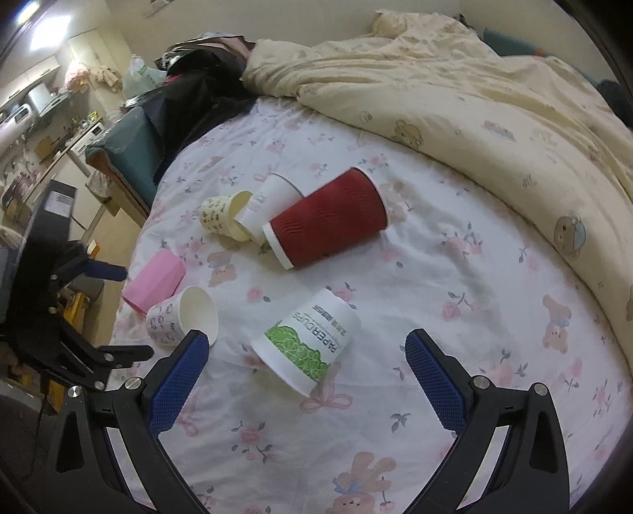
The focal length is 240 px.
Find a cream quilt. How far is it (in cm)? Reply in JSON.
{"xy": [474, 91], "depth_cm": 34.0}
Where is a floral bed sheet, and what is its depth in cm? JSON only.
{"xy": [455, 276], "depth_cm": 23.0}
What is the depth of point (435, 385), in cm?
7.8
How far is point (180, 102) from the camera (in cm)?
53.8
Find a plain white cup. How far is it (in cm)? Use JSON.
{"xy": [268, 201], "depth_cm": 28.9}
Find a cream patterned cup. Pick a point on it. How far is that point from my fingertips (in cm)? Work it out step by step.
Where the fingertips would meet: at (308, 330), depth ≈ 12.9 cm
Cream patterned cup: at (222, 216), depth ≈ 29.7 cm
Ahead = object depth - fingertip depth = 29.7 - 12.9 = 16.8 cm
Right of the fingertips ≈ -11.0 cm
Down from the fingertips ≈ -9.7 cm
Total distance = √(ahead² + right² + down²) = √(16.8² + (-11.0)² + (-9.7)²) = 22.3 cm
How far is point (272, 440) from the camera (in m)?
0.19
